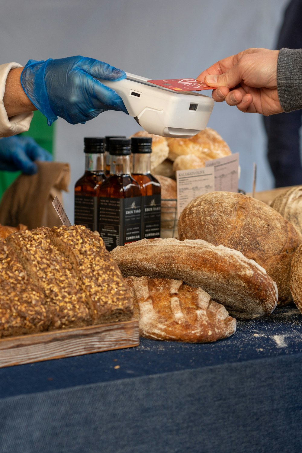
Which object is physically larger, the dark glass bottle at pixel (119, 200) or the red credit card at pixel (182, 85)?
I think the dark glass bottle.

the small white price tag at pixel (193, 185), width
Best guess: 2.4 inches.

Depth reading at the scored sourdough loaf at pixel (204, 271)?
Depth: 36.5 inches.

how wide would u say the blue nitrile glove at pixel (71, 88) is
Around 3.9 inches across.

In the real world, how wide is the dark glass bottle at pixel (119, 200)?
Looks like 2.6 inches.

Longest side of the scored sourdough loaf at pixel (204, 271) — how long?
8.9 inches.

what depth is the blue nitrile glove at pixel (71, 88) at
42.1 inches or so.

